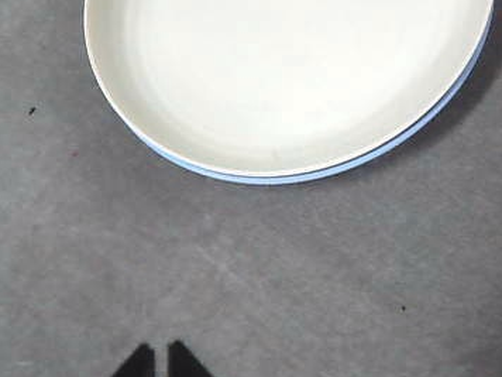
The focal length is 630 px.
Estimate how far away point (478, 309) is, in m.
0.278
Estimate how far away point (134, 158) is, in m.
0.352
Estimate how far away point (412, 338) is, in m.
0.282
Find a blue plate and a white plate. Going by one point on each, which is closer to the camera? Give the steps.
Blue plate: pixel (316, 174), depth ~ 30.0 cm
White plate: pixel (288, 16), depth ~ 34.1 cm
Depths: 30.0 < 34.1
Closer: blue plate
